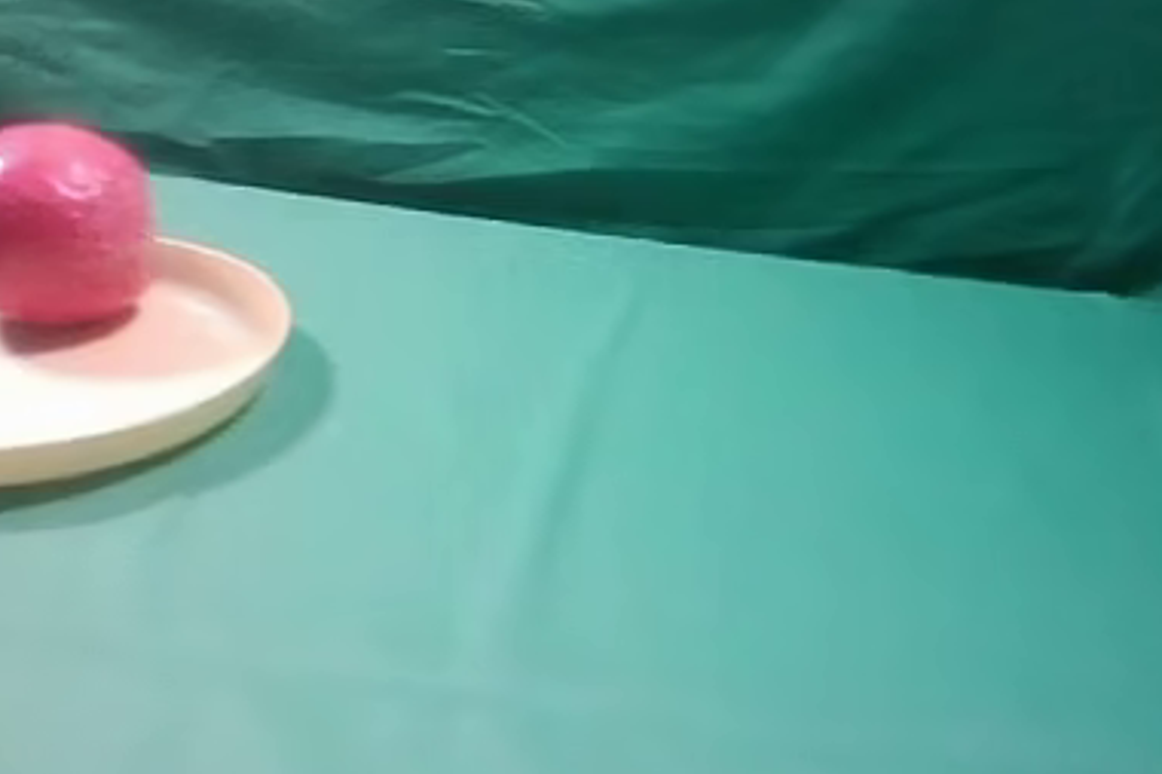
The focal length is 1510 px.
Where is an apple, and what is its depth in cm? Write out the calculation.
Position in the image: (56, 203)
Opposite edges: (51, 123), (51, 322)
Size in the image = 322 − 123 = 199 px
Actual size ≈ 7.3 cm
Depth = focal length × actual size / size in the image = 1510 × 7.3 / 199 = 55.4 cm
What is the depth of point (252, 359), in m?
0.57
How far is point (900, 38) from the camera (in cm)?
70.3
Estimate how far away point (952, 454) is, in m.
0.57
